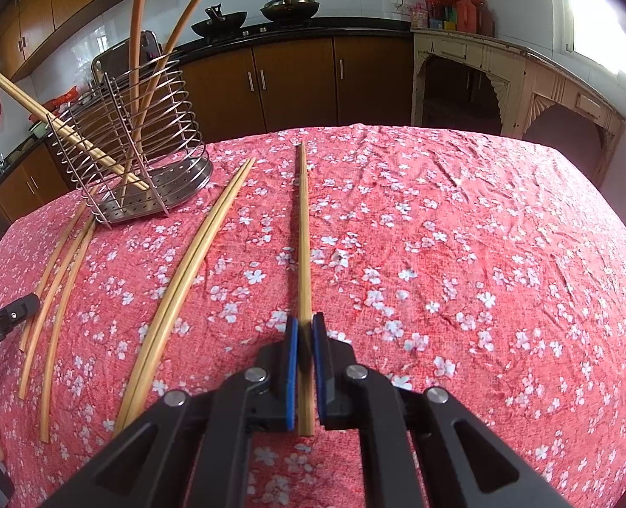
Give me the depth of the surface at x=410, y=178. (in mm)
221 mm.
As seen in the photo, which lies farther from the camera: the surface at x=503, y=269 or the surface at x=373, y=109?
The surface at x=373, y=109.
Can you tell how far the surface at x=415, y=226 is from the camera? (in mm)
179 mm.
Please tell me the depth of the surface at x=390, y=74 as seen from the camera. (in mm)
1067 mm.
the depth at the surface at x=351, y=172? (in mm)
228 mm.
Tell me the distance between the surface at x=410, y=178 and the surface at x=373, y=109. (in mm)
1253 mm.
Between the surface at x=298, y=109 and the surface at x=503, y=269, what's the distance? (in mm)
1317 mm.
